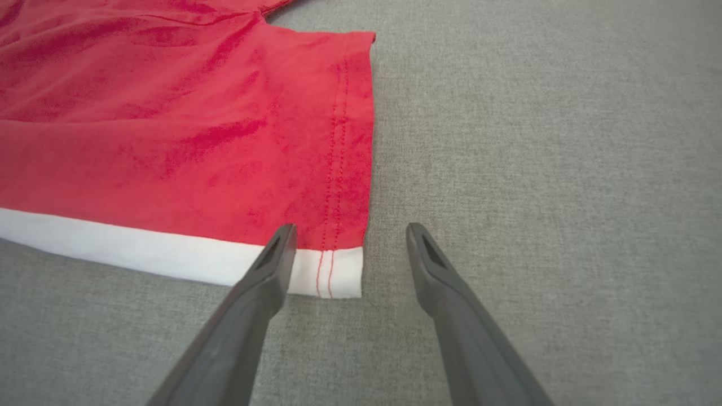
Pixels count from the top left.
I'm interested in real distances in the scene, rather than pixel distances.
[INFO] distance from the spot at pixel (140, 356) to the spot at pixel (317, 356): 75 mm
[INFO] distance from the spot at pixel (64, 148) to the spot at pixel (254, 278): 143 mm
[INFO] distance from the spot at pixel (262, 180) to the spot at pixel (149, 336): 81 mm
[INFO] the spot at pixel (334, 279) camera depth: 112 mm
[INFO] nearer the camera, the spot at pixel (140, 356) or the spot at pixel (64, 148): the spot at pixel (140, 356)
[INFO] nearer of the spot at pixel (317, 356) and the spot at pixel (262, 180): the spot at pixel (317, 356)
[INFO] the spot at pixel (149, 336) or the spot at pixel (254, 278) in front: the spot at pixel (254, 278)
